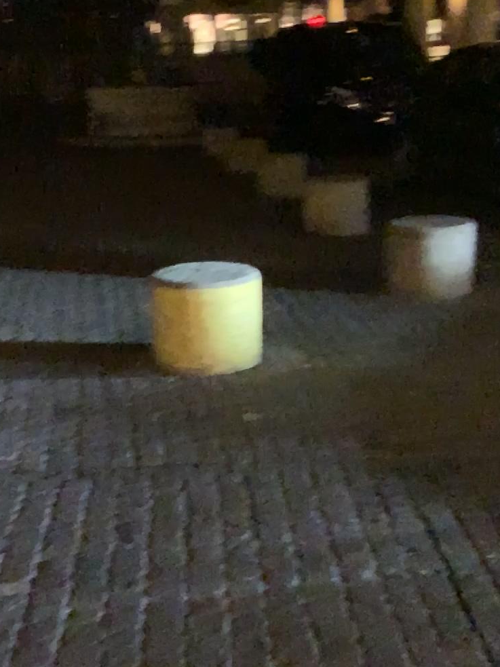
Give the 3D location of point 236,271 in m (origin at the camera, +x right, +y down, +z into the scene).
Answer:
(-0.06, -0.28, 4.98)

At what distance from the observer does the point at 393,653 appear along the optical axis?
257 centimetres

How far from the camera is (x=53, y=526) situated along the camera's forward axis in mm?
3294

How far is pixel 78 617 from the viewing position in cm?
274

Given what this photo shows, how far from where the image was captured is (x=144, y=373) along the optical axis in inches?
189

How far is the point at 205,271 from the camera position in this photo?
4.97 meters

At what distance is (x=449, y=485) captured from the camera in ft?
11.8

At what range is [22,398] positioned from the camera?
451 cm

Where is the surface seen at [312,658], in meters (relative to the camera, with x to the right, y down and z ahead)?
(0.15, 0.77, 2.55)

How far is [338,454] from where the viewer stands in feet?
12.7

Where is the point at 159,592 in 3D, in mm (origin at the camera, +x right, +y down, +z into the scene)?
(-241, 691, 2884)

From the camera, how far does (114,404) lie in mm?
4444
